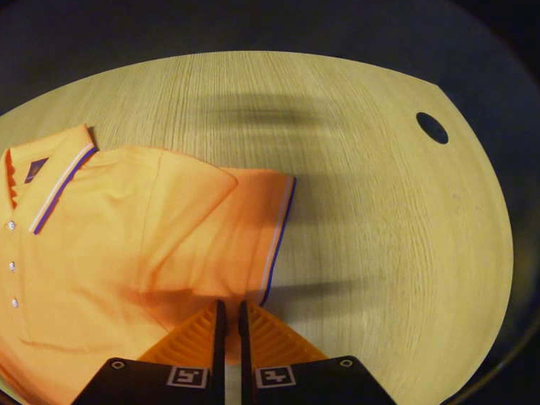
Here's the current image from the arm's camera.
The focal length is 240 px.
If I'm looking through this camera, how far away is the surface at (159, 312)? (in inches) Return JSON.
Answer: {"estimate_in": 4.9}
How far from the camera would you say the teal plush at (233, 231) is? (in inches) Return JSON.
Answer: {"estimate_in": null}
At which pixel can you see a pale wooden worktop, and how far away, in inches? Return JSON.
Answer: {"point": [377, 197], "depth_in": 6.9}
